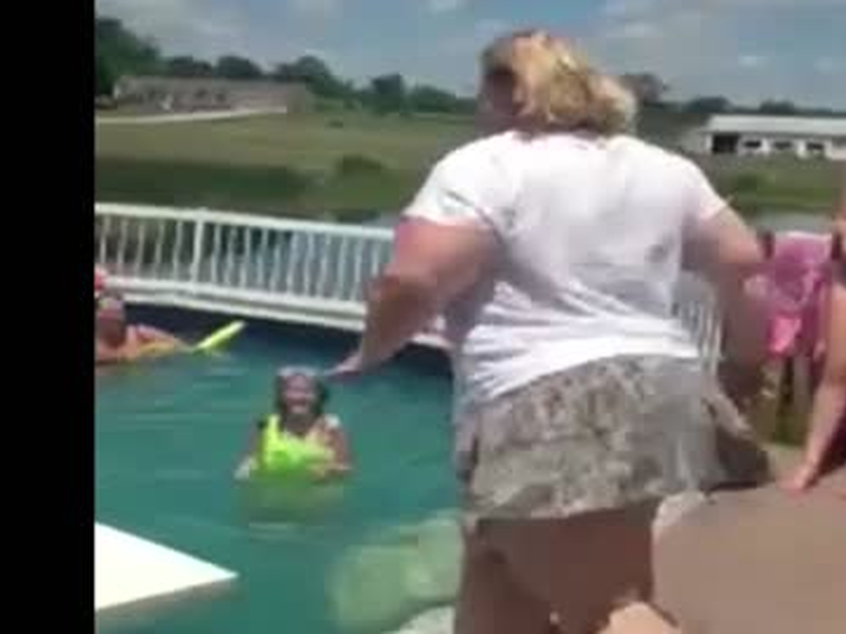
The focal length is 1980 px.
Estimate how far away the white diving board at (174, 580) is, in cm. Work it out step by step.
Edge pixels: (93, 576), (238, 576)
Actual size: about 27.6 cm
Size in pixels = 238 - 93 = 145 px
Distance = focal length * actual size / size in pixels = 1980 * 27.6 / 145 = 376.9 cm
